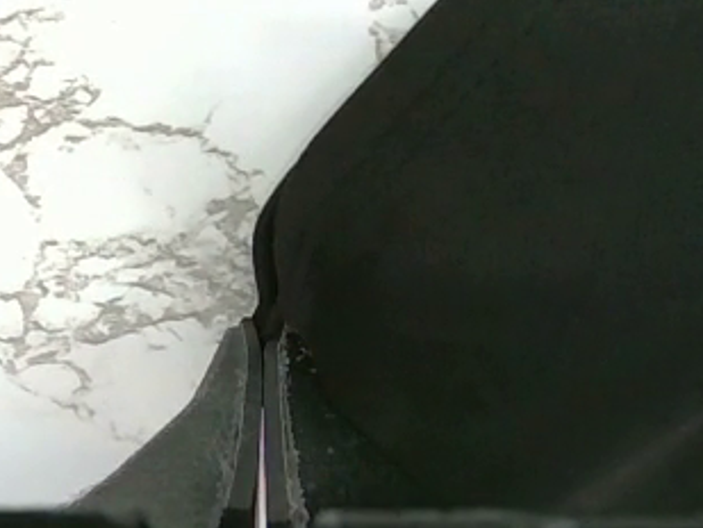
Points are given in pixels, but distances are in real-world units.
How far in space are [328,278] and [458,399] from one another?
1.51 inches

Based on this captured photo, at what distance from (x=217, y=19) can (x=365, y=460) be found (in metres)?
0.072

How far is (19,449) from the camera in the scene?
16.5 centimetres

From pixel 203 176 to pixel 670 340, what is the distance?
94 millimetres

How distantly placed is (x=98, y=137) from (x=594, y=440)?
113 mm

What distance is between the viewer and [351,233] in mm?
152

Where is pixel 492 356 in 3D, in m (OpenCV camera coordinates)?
(0.026, 0.017, 0.170)

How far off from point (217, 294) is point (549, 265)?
0.195 ft

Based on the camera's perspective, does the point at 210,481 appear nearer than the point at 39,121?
Yes

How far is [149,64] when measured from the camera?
13.3 centimetres

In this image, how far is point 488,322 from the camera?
16.6cm

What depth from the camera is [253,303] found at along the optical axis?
0.522 ft

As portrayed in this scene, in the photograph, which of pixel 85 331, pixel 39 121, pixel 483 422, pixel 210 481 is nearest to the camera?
pixel 210 481

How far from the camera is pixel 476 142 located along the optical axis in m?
0.149

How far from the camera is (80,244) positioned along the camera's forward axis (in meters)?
0.147

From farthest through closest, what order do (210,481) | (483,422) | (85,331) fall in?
(483,422) > (85,331) > (210,481)

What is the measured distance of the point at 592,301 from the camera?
0.168 metres

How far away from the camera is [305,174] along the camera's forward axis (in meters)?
0.146

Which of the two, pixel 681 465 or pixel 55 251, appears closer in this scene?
pixel 55 251

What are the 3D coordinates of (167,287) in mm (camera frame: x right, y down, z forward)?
(-32, 4, 154)

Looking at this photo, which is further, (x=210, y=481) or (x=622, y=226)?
(x=622, y=226)

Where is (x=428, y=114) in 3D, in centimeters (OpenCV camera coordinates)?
(1.2, -2.4, 14.5)
